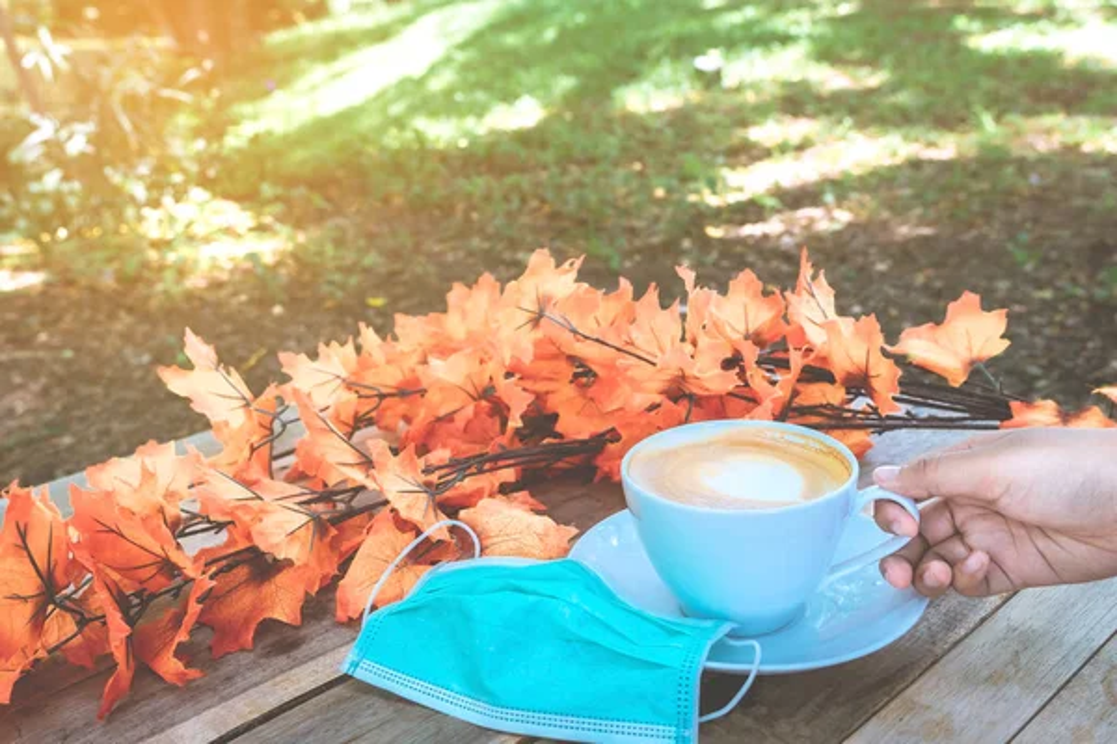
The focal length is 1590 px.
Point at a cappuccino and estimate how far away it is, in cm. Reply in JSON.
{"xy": [741, 471], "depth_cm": 67.5}
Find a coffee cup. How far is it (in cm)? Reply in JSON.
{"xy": [747, 518], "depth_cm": 62.1}
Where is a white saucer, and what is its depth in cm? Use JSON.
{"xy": [790, 648], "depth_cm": 65.2}
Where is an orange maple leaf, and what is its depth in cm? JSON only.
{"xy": [116, 640], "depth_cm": 65.6}
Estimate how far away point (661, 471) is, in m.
0.681
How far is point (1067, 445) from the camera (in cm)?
67.5
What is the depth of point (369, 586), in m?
0.720
